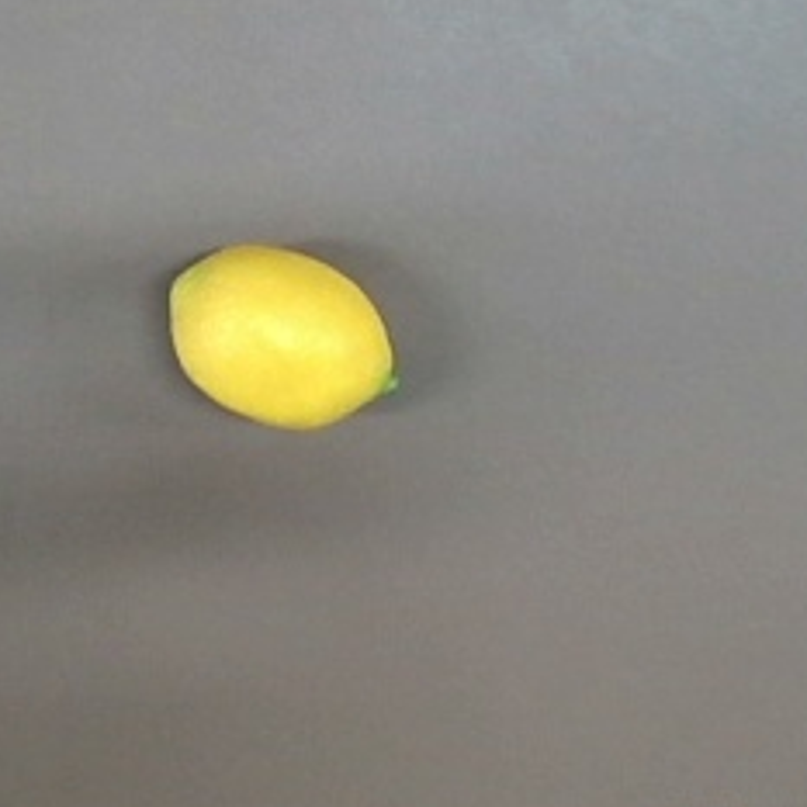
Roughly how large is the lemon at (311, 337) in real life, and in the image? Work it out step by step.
Physical size: about 7.6 cm
Opposite edges: (174, 337), (386, 337)
Apparent size = 386 - 174 = 212 px
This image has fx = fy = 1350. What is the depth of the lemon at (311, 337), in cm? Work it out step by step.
Distance = focal length * physical size / apparent size = 1350 * 7.6 / 212 = 48.4 cm
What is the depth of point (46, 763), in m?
0.569
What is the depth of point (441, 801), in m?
0.572
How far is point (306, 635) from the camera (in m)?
0.558
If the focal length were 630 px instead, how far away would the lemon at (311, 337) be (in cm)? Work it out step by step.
Distance = focal length * physical size / apparent size = 630 * 7.6 / 212 = 22.6 cm
